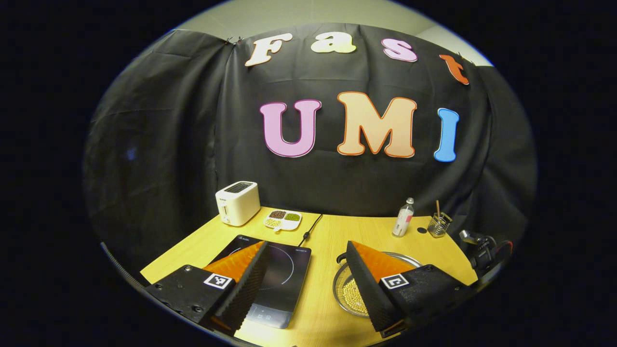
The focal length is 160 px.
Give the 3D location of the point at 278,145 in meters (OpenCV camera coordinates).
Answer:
(-0.140, -0.161, 0.689)

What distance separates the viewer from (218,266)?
3.28 inches

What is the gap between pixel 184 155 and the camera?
633 millimetres

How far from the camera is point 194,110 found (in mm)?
613

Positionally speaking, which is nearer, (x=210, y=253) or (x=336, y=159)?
(x=210, y=253)

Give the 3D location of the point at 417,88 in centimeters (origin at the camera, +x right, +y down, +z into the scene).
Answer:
(49.7, -45.6, 45.4)

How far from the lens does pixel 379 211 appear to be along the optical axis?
0.672 meters

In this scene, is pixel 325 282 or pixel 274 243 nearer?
pixel 325 282

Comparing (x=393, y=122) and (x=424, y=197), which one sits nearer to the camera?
(x=393, y=122)

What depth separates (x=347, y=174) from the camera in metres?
0.646

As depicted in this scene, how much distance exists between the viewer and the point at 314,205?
2.397 ft

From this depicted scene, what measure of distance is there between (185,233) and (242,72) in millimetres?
1116

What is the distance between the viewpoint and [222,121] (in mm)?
716

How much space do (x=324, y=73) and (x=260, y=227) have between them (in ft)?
2.667

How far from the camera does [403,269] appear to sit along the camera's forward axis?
0.258 feet

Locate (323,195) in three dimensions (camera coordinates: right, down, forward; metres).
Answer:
(0.067, 0.102, 0.705)

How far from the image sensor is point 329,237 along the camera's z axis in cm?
55.6

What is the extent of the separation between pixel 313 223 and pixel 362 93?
0.669 meters

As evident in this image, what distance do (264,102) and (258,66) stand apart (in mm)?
285

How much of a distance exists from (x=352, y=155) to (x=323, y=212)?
1.106 ft

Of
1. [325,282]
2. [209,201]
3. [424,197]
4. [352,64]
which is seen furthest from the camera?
[209,201]

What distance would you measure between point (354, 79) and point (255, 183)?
0.716 metres

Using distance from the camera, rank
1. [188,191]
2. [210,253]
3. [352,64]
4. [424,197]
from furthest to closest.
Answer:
1. [188,191]
2. [424,197]
3. [352,64]
4. [210,253]
